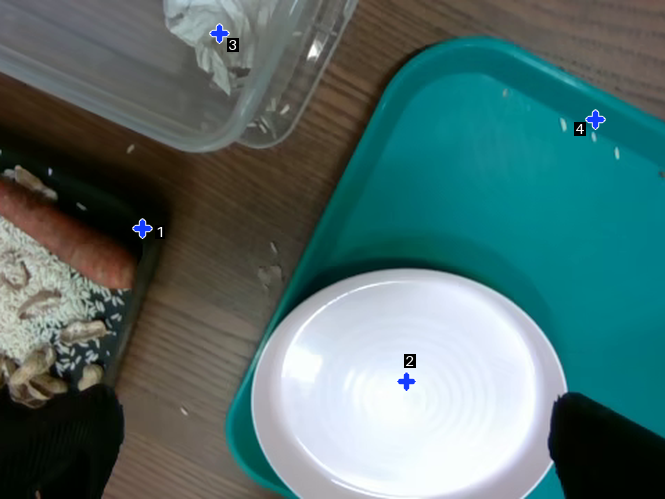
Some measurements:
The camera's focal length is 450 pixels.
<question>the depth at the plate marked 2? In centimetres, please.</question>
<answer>I'd estimate 28.5 cm.</answer>
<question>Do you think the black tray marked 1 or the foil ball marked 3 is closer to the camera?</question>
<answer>The nearer one is the foil ball.</answer>
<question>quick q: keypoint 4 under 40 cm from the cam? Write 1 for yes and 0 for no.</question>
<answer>1</answer>
